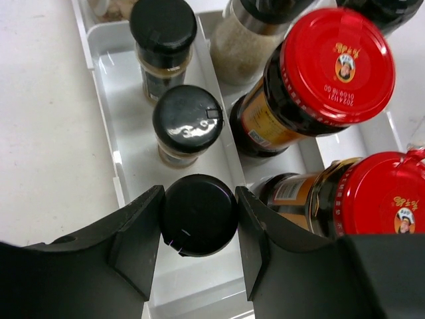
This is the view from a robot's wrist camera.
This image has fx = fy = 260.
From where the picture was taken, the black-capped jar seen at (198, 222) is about 0.125 meters away.
